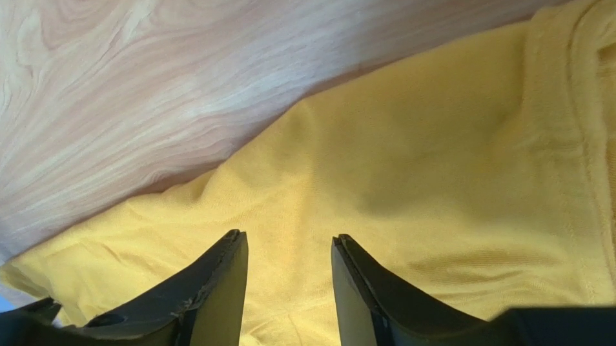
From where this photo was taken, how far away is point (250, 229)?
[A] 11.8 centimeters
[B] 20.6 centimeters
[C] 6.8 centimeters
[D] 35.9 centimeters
B

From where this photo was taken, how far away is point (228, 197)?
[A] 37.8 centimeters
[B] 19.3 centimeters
B

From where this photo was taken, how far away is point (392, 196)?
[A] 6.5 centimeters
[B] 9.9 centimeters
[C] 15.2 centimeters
C

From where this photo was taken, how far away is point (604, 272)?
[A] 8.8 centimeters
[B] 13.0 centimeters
B

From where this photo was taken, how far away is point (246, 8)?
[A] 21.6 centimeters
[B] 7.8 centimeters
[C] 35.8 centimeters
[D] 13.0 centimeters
D

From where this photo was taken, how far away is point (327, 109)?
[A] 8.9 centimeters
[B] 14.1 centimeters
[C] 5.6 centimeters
B

